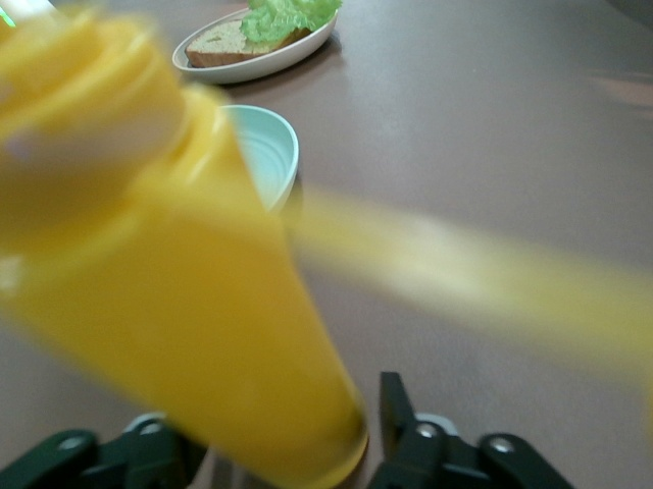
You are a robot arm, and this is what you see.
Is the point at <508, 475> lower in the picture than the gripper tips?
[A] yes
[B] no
[A]
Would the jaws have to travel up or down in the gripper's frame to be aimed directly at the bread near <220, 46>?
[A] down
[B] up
[B]
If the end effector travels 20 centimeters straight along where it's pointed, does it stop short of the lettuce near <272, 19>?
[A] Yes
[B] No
[A]
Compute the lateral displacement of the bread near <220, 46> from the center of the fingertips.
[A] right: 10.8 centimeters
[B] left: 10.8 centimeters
[B]
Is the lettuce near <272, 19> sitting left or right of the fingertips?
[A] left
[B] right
[A]
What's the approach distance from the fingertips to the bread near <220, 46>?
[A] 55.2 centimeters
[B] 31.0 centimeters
[B]
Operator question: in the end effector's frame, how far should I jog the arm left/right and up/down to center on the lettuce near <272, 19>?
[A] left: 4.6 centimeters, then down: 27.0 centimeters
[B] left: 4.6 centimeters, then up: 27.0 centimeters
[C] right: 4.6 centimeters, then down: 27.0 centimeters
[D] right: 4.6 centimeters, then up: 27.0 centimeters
[B]
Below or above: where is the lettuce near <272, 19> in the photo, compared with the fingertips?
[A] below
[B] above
[B]
